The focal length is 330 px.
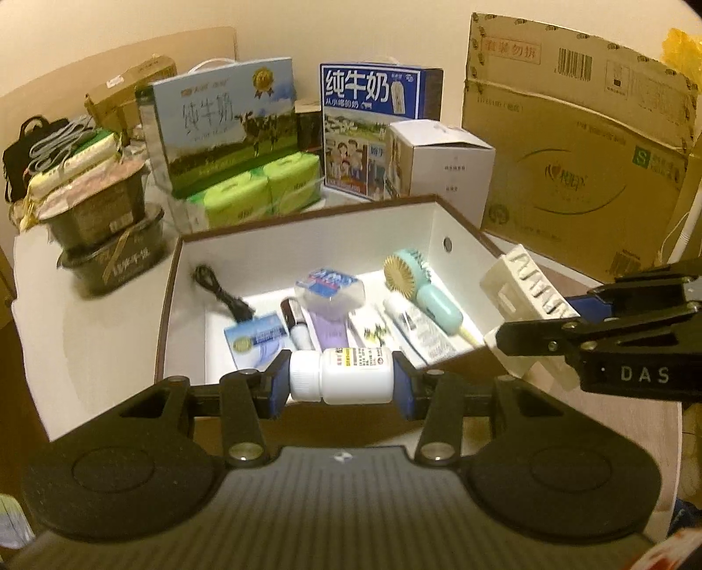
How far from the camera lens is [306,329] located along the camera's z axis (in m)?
0.377

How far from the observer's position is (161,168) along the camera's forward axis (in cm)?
47.5

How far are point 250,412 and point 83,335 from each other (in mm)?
482

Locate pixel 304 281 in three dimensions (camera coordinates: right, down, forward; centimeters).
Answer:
(-4.8, 0.4, 41.6)

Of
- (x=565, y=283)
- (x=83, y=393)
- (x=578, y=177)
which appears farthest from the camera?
(x=565, y=283)

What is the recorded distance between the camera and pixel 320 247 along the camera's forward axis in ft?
1.397

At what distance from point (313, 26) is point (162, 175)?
3.936 feet

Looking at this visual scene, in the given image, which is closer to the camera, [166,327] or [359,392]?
[359,392]

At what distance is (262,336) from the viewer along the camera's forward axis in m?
0.338

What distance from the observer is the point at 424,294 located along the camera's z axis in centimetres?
40.0

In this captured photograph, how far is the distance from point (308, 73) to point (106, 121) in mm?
948

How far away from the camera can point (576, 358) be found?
0.108 m

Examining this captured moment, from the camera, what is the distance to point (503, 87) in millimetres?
412

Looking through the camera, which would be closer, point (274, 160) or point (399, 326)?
point (399, 326)

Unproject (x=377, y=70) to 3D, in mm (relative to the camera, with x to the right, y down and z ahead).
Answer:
(62, -368, 494)

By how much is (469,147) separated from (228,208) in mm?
378

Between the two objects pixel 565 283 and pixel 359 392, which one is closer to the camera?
pixel 359 392

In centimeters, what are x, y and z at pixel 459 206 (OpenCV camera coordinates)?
(17.7, -10.9, 46.8)

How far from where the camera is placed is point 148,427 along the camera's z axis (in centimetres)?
6.1

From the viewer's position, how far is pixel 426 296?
1.307 feet

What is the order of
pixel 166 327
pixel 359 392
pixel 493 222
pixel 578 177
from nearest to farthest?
pixel 359 392 → pixel 166 327 → pixel 578 177 → pixel 493 222

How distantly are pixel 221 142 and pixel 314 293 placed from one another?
323mm

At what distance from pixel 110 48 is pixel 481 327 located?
5.763 ft
